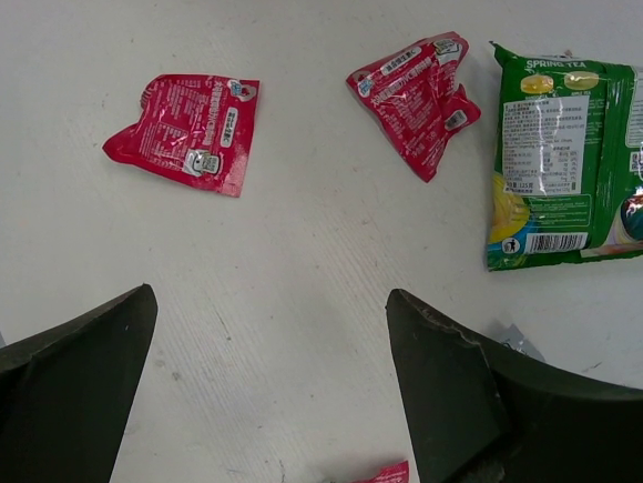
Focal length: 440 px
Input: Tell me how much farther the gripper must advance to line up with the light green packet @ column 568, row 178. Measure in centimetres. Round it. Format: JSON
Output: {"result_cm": 13}
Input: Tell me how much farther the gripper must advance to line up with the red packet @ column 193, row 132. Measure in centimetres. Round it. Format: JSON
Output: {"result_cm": 20}
